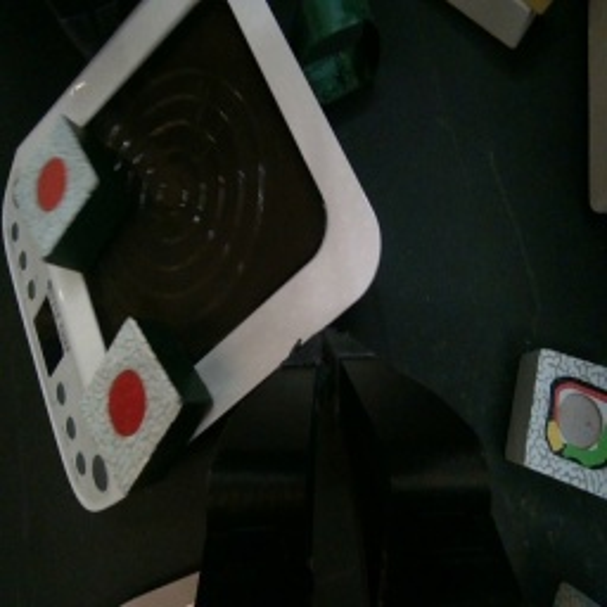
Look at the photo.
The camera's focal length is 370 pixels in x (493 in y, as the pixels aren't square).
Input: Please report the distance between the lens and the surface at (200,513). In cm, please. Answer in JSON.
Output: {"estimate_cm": 18.8}
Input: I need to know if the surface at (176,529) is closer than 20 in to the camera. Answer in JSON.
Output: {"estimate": true}
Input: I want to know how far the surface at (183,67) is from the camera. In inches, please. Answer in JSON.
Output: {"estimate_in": 7.5}
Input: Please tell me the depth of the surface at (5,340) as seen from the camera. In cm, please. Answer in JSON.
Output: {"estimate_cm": 22.5}
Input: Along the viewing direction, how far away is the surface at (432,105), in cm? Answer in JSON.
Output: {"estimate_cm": 20.0}
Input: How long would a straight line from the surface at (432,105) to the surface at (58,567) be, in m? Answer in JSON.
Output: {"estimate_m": 0.274}
